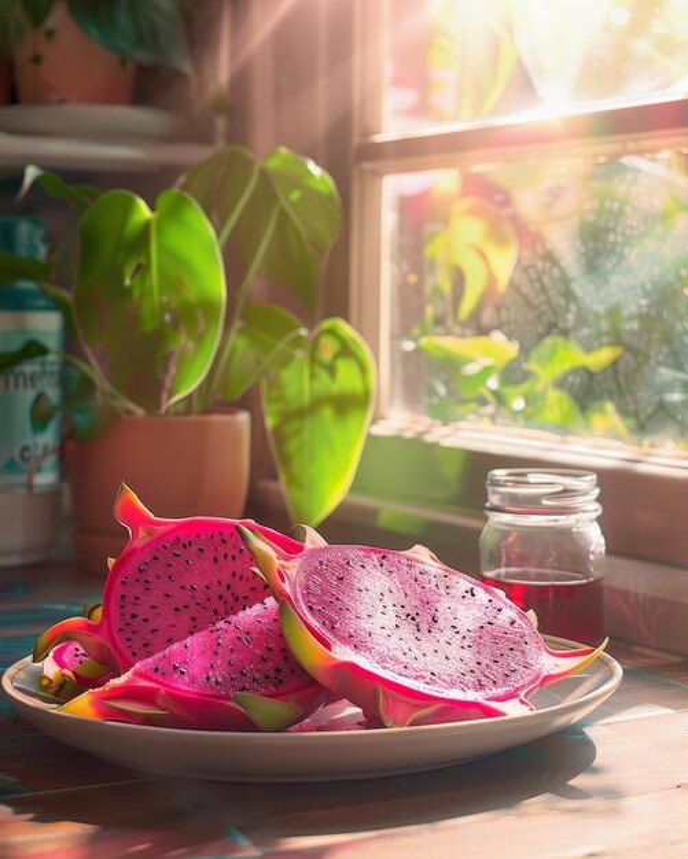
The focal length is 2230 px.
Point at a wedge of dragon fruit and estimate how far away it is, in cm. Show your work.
Location: (407, 633)
Opposite edges: (239, 531), (549, 682)
Apparent size = sqrt((549 - 239)^2 + (682 - 531)^2) = 345 px
Actual size ≈ 13.0 cm
Distance from the camera = focal length * actual size / apparent size = 2230 * 13.0 / 345 = 84.0 cm
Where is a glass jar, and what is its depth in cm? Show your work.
Location: (547, 548)
Opposite edges: (521, 468), (578, 641)
Apparent size = sqrt((578 - 521)^2 + (641 - 468)^2) = 182 px
Actual size ≈ 8.3 cm
Distance from the camera = focal length * actual size / apparent size = 2230 * 8.3 / 182 = 101.7 cm
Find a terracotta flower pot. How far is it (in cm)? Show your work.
Location: (157, 474)
Opposite edges: (73, 507), (249, 438)
Apparent size = sqrt((249 - 73)^2 + (507 - 438)^2) = 189 px
Actual size ≈ 10.2 cm
Distance from the camera = focal length * actual size / apparent size = 2230 * 10.2 / 189 = 120.3 cm
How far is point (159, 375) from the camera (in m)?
1.164
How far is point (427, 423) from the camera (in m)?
1.279
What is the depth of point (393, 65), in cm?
130.2
